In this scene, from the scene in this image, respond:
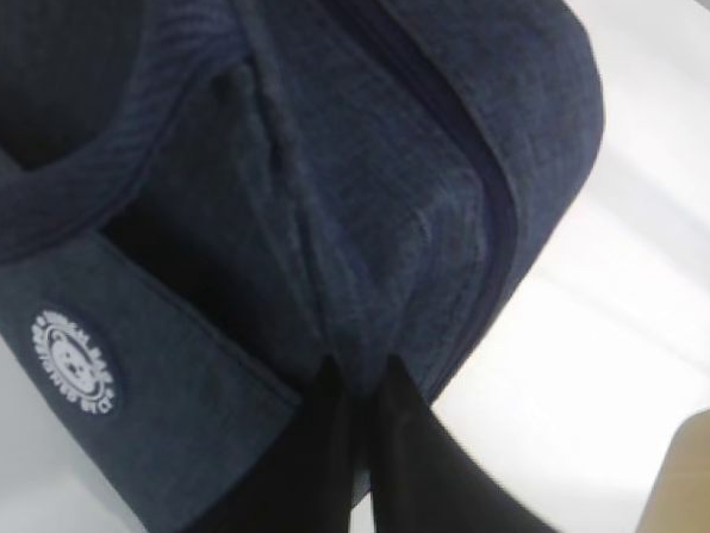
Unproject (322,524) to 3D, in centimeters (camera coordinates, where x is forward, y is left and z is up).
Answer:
(6.7, 0.4, -2.9)

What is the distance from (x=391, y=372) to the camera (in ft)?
0.35

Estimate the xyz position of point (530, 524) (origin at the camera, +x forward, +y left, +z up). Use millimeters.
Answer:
(67, -19, -28)

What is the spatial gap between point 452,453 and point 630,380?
221 millimetres

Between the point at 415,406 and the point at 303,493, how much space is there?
0.03 metres

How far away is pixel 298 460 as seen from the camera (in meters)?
0.08

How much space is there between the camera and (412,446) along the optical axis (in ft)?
0.28

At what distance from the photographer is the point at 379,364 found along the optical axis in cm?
10.9

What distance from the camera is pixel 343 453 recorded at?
8.6cm

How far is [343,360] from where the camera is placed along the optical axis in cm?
10.7

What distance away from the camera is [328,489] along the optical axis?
0.07m

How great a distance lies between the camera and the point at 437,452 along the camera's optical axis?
0.273ft
